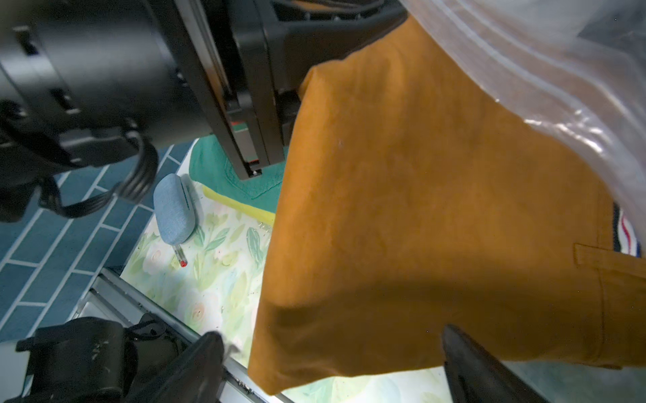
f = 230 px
> Quick one: depth of the spot at (192, 61)?
7.2 centimetres
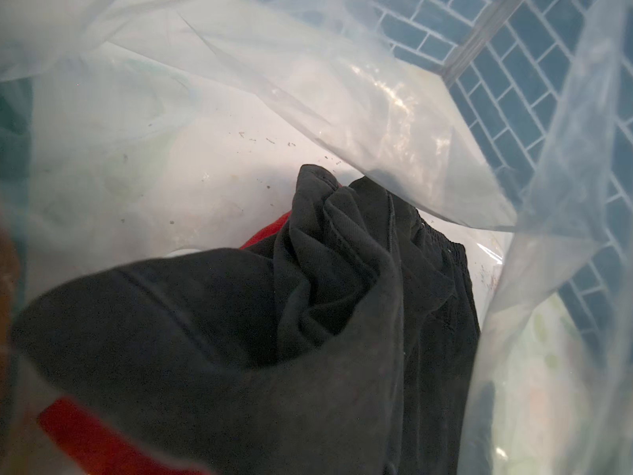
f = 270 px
> Quick one: depth of the spot at (626, 47)?
42.2 centimetres
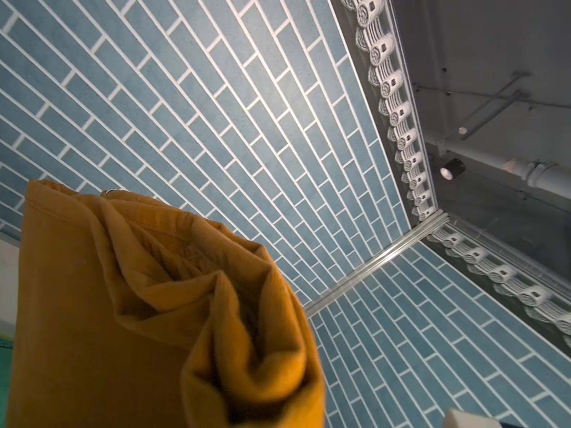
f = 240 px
> Quick one: depth of the spot at (303, 84)?
56.2 centimetres
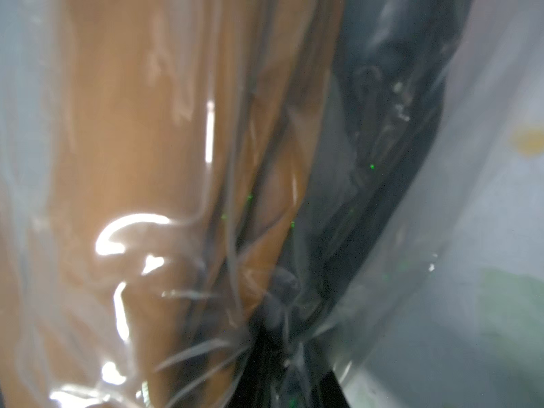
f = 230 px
> Quick one: depth of the spot at (526, 78)?
6.0 centimetres
